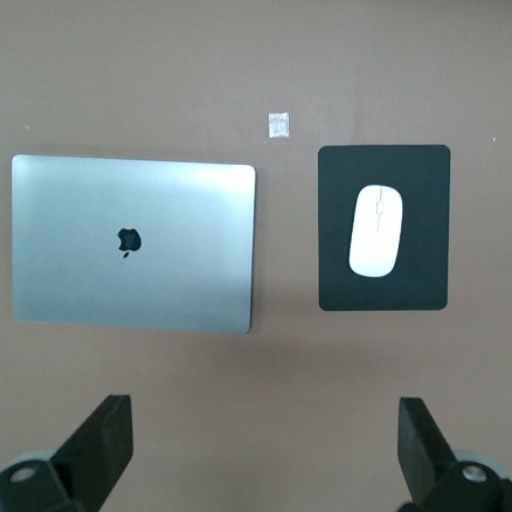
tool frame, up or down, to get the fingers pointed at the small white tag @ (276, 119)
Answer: It's up in the gripper's frame.
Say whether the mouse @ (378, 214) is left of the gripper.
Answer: nope
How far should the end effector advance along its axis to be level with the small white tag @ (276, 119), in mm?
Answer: 409 mm.
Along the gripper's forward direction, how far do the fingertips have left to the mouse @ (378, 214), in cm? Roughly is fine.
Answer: The mouse @ (378, 214) is 41 cm ahead.
